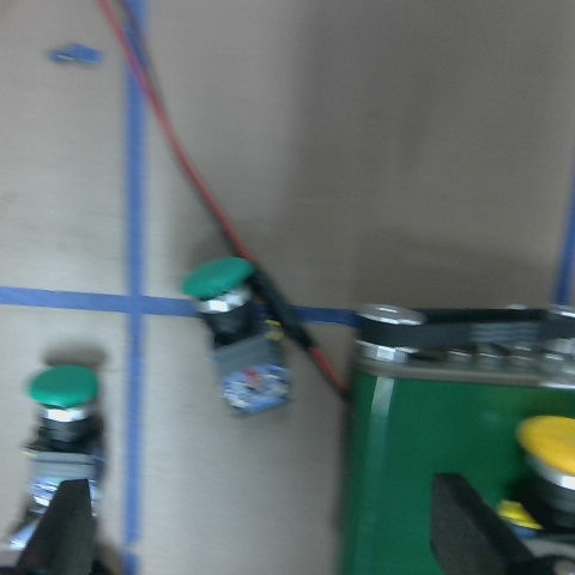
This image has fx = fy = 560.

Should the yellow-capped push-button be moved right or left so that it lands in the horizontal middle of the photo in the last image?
Left.

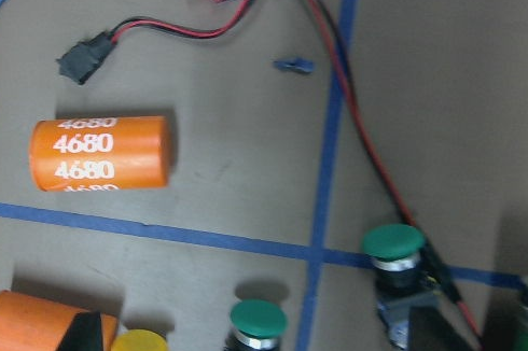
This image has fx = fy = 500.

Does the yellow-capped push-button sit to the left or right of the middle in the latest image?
Left.

